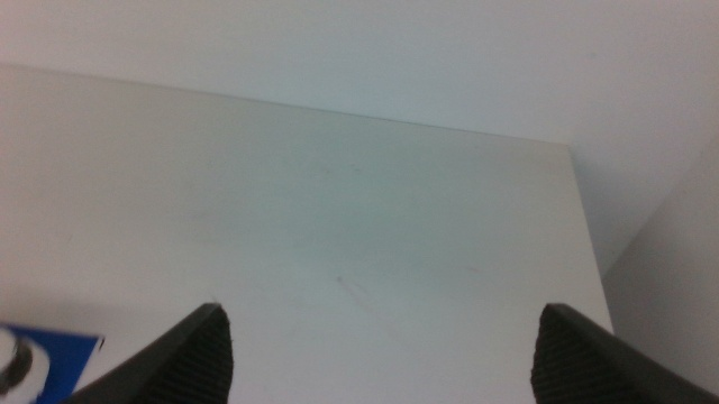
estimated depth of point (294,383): 37.3cm
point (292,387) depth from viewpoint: 37.1cm
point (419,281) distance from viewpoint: 44.6cm
